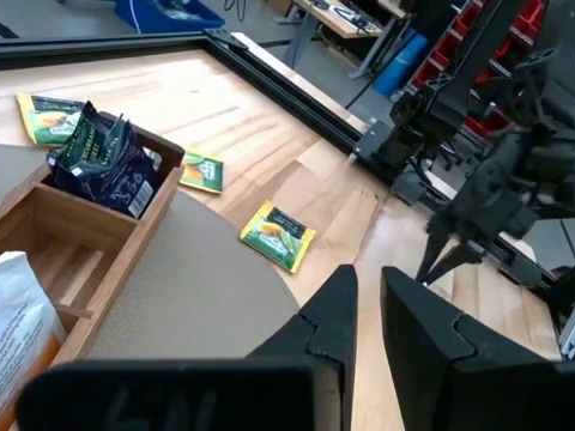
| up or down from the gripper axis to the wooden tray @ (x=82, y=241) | down |
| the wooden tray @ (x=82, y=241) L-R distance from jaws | left 19 centimetres |
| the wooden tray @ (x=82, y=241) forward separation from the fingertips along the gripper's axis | 15 centimetres |
